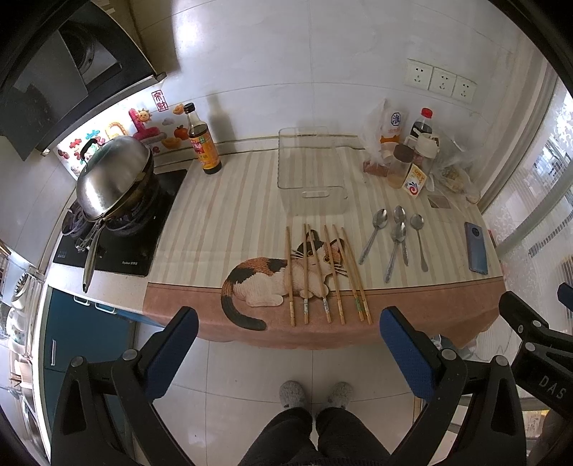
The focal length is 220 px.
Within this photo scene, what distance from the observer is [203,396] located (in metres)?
0.96

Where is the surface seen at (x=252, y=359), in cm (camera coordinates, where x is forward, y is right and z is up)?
(107.5, -19.9, -63.5)

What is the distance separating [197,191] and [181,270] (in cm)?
25.9

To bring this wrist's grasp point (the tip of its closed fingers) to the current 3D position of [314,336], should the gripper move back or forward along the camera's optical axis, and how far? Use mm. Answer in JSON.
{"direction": "forward", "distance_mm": 293}

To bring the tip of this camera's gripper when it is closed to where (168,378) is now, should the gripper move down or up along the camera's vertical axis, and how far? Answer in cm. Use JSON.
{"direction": "down", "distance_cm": 2.3}

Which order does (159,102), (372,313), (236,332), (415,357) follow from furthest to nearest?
(159,102) > (236,332) > (372,313) > (415,357)

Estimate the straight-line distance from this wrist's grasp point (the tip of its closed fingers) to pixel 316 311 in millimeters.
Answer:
316

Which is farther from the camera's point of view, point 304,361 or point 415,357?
point 304,361

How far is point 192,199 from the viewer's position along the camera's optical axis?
1.991 ft

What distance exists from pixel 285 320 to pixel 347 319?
0.404ft

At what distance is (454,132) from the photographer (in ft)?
1.75

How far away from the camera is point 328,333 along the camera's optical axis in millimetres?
408

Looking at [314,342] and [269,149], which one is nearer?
[314,342]

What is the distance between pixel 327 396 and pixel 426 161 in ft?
3.69

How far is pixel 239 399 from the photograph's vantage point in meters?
0.96

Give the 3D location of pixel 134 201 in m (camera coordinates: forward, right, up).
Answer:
(0.499, -0.430, 0.115)

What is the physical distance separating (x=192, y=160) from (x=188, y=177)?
0.09 metres

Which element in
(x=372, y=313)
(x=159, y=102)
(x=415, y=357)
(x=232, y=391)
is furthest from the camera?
(x=232, y=391)

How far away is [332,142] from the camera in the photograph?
65.7 centimetres

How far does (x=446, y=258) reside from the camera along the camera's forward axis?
0.45 m

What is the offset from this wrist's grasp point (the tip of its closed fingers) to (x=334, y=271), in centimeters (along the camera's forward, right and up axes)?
(32.9, 9.8, -2.6)

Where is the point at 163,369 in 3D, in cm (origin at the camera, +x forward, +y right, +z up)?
(6.8, -5.1, -5.1)

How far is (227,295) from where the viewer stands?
1.492 ft

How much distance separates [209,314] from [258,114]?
572mm

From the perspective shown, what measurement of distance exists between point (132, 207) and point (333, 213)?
558 millimetres

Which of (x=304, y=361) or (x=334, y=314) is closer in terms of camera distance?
(x=334, y=314)

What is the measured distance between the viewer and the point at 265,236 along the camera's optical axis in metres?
0.52
